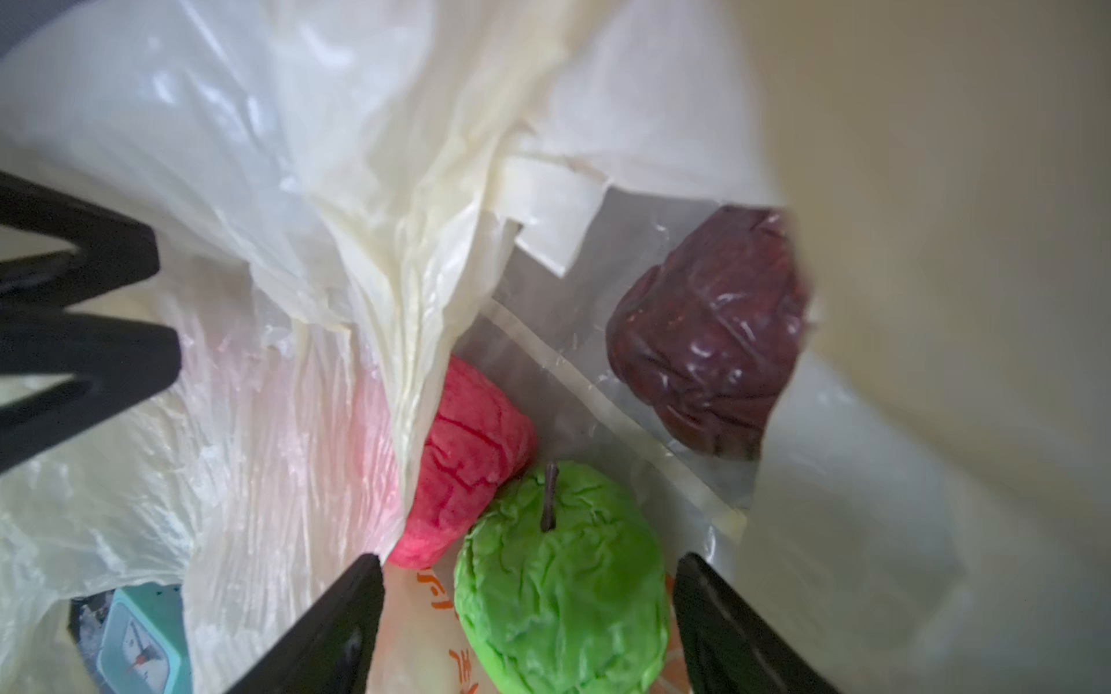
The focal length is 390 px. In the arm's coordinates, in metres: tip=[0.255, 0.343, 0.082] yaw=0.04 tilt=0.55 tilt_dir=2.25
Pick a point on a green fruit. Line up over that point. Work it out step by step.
Green fruit: pixel (561, 596)
Spot straight below the gripper: (547, 563)
Gap right in the picture ≈ 0.004 m
Gap up in the picture ≈ -0.006 m
Picture right, in the arm's axes = (cos(yaw), sin(yaw)) = (cos(0.04), sin(0.04)) = (0.999, 0.040)
Picture up, in the arm's axes = (-sin(yaw), cos(yaw)) = (-0.040, 0.999)
Move = gap right × picture right + gap up × picture up = 0.004 × (0.999, 0.040) + (-0.006) × (-0.040, 0.999) = (0.004, -0.006) m
Target = tip + move = (0.255, 0.343) + (0.004, -0.006) = (0.259, 0.337) m
Distance to move = √(0.004² + (-0.006)²) = 0.007 m
Already lined up (within 0.02 m)? 0.007 < 0.02, so yes
